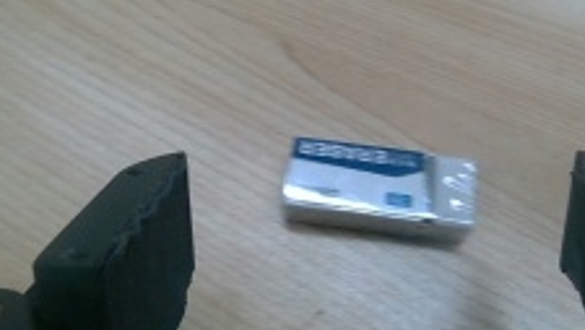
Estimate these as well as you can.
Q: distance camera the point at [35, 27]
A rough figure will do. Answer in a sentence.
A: Seen from the camera, the point at [35, 27] lies at a depth of 17 cm.
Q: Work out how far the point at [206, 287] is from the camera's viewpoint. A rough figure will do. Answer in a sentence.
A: The point at [206, 287] lies at roughly 13 cm from the camera.
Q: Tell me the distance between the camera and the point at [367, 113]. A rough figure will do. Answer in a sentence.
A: The camera is separated from the point at [367, 113] by 15 cm.
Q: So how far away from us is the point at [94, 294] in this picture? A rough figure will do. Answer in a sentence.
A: Looking through the camera, the point at [94, 294] is about 7 cm away.
